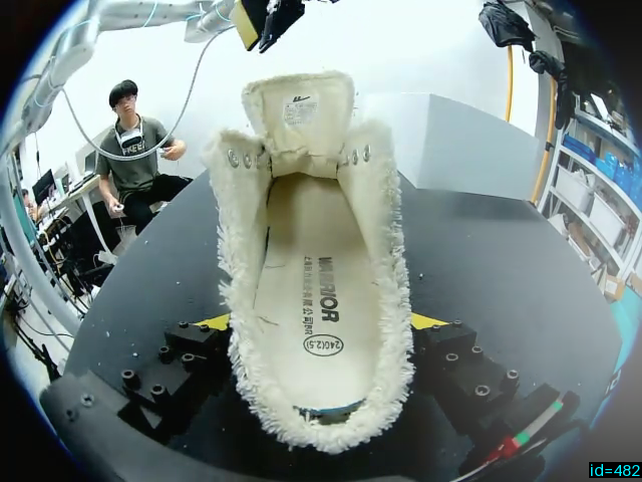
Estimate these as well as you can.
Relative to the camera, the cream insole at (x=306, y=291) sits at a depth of 12 centimeters.
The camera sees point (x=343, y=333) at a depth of 10 centimeters.
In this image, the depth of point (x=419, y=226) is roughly 20 centimeters.
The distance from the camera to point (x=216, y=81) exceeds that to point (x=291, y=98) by 92 centimeters.
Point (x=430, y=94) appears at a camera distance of 20 centimeters.
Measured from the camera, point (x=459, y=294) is 13 centimeters away.
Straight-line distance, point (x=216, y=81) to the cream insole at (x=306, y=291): 165 centimeters.
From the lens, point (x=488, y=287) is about 13 centimeters away.
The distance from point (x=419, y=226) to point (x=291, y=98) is 17 centimeters.
